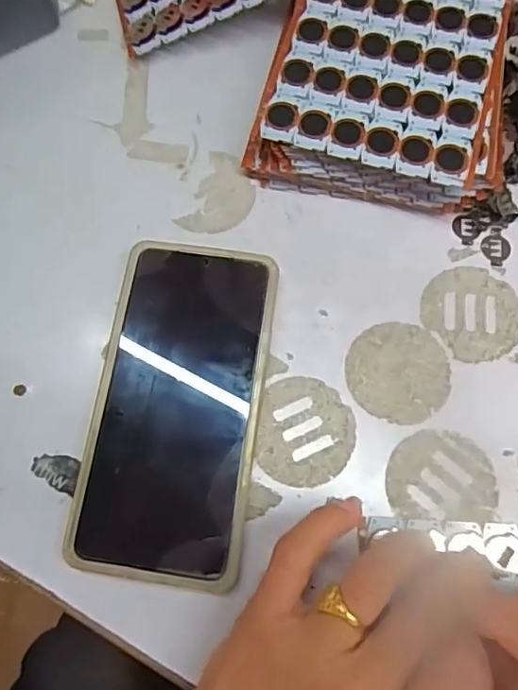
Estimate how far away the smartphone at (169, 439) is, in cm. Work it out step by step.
Edges: (210, 247), (151, 583)
Real span parallel to the image plane ≈ 17.5 cm
Span in the image = √((210 − 151)² + (583 − 247)²) = 341 px
Focal length ≈ 550 px
Distance from the camera = focal length × real span ÷ span in the image = 550 × 17.5 ÷ 341 = 28.2 cm
